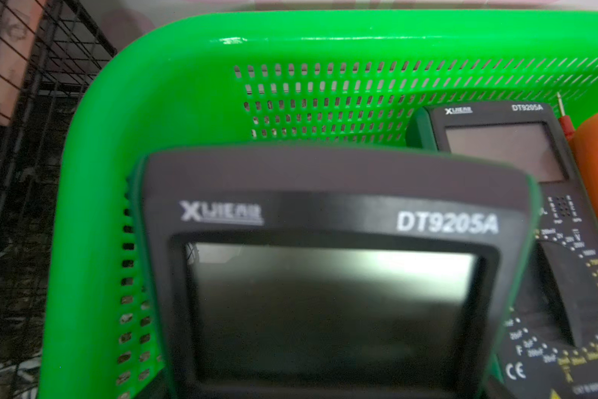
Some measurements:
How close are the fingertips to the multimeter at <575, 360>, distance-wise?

11 centimetres

